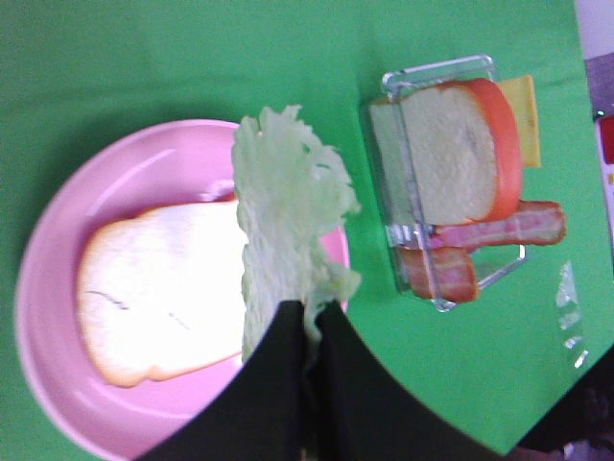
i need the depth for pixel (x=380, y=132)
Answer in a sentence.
Pixel (x=380, y=132) lies at roughly 393mm from the camera.
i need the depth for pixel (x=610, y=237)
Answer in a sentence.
Pixel (x=610, y=237) lies at roughly 658mm from the camera.
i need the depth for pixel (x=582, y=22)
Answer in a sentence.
Pixel (x=582, y=22) lies at roughly 686mm from the camera.
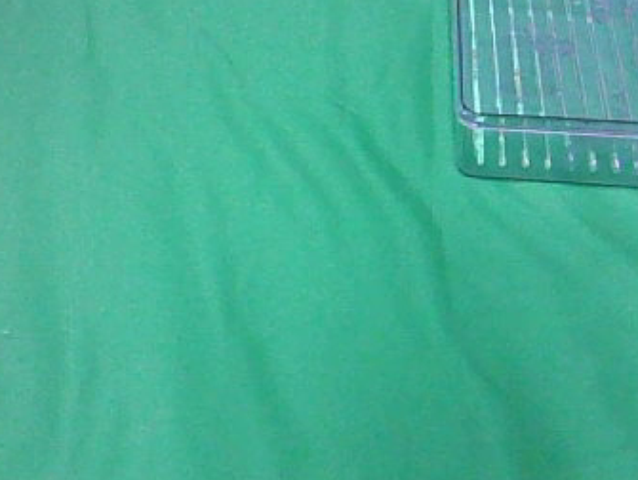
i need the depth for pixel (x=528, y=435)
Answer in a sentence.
Pixel (x=528, y=435) lies at roughly 386mm from the camera.
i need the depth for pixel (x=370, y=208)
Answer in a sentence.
Pixel (x=370, y=208) lies at roughly 446mm from the camera.
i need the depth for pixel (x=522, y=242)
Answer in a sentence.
Pixel (x=522, y=242) lies at roughly 437mm from the camera.
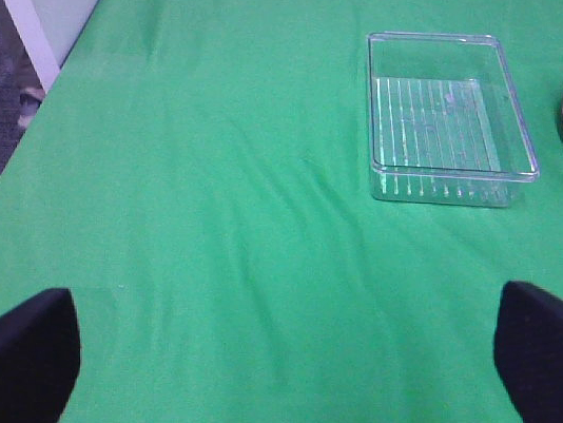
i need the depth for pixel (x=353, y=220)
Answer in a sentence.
Pixel (x=353, y=220) lies at roughly 443mm from the camera.
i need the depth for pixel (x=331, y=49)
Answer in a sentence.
Pixel (x=331, y=49) lies at roughly 593mm from the camera.
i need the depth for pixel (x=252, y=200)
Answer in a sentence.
Pixel (x=252, y=200) lies at roughly 457mm from the camera.
